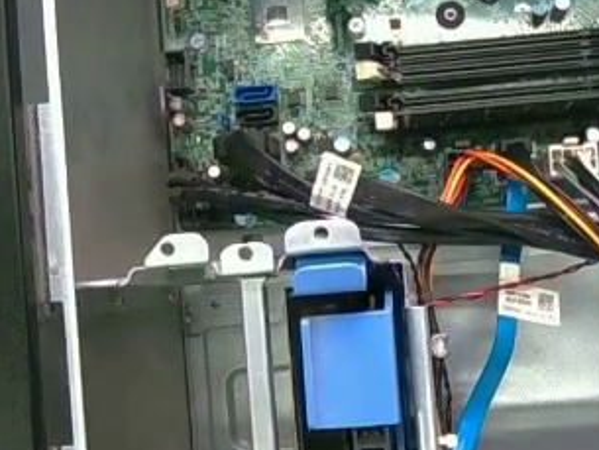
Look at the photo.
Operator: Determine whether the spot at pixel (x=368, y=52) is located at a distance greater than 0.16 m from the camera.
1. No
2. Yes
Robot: 2
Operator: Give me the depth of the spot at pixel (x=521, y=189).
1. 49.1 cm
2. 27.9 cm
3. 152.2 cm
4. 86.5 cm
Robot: 2
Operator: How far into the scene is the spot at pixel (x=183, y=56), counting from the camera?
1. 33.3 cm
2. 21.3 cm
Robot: 1
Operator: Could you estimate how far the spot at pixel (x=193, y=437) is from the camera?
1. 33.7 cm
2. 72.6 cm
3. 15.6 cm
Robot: 1
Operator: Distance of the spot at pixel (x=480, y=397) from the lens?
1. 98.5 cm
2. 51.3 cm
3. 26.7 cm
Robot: 3
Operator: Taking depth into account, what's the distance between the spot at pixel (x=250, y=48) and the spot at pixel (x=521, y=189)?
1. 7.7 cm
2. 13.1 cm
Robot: 2
